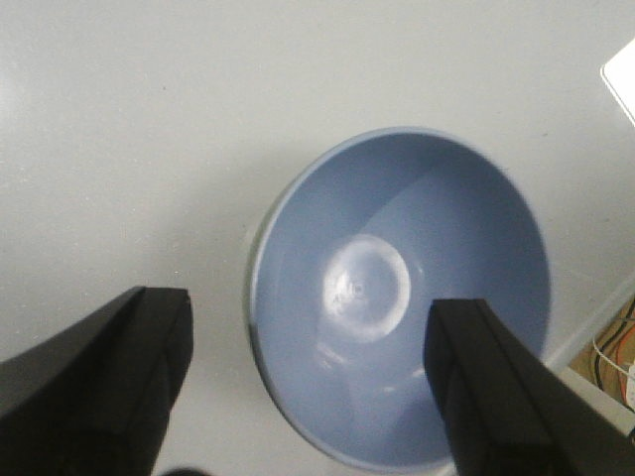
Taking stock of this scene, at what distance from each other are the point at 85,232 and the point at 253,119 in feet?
0.316

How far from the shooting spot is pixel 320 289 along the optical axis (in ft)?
0.759

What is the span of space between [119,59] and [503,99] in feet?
0.669

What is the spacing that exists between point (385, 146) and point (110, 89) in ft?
0.441

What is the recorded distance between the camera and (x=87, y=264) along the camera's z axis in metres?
0.229

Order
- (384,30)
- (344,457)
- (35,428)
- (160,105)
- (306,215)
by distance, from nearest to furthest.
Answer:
(35,428) < (344,457) < (306,215) < (160,105) < (384,30)

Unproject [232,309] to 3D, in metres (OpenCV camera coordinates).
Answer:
(-0.042, 0.046, 0.240)

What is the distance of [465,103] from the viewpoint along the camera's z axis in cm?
27.1

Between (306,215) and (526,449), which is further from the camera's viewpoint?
(306,215)

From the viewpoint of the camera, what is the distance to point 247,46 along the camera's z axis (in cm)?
24.8

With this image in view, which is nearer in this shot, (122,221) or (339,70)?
(122,221)

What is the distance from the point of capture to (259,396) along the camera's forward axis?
24.1 centimetres

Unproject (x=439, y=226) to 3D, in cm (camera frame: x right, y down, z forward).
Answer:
(5.9, 0.5, 24.0)

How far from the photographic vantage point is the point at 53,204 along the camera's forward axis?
8.94 inches

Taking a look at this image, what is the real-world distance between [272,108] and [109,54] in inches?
3.19

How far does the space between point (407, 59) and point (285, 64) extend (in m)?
0.067

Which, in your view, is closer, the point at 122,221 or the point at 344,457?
the point at 344,457

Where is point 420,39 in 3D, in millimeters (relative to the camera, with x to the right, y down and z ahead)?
(55, -96, 266)

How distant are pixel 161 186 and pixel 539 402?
199 mm

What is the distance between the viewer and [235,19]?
247mm

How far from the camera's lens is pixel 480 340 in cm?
9.4

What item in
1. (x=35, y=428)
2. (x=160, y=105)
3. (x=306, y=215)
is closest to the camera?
(x=35, y=428)

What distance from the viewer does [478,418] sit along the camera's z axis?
0.255 ft
